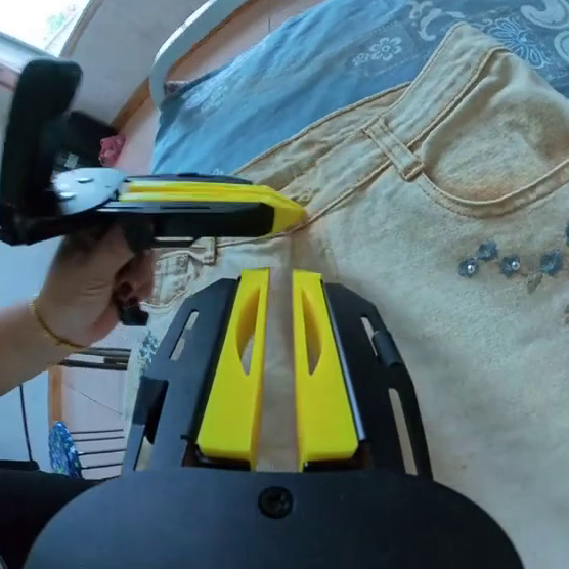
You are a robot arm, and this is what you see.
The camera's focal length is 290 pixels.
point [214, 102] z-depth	0.452 metres
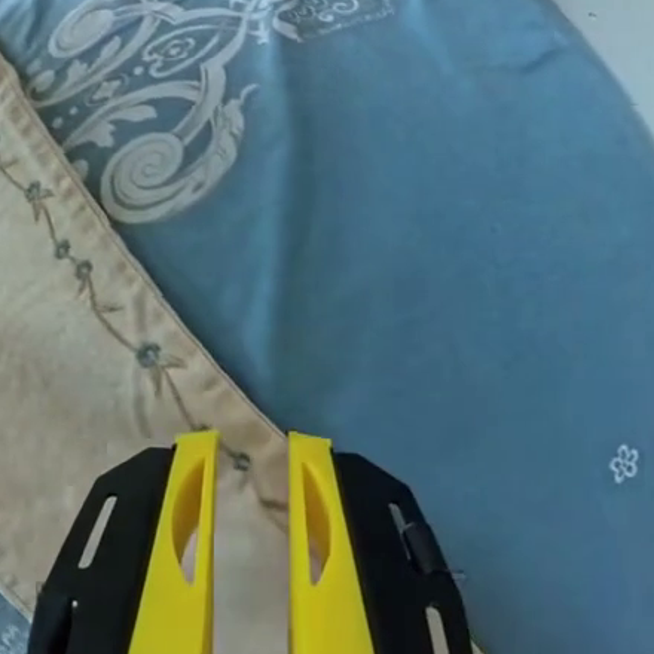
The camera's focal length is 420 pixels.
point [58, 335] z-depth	0.224 metres
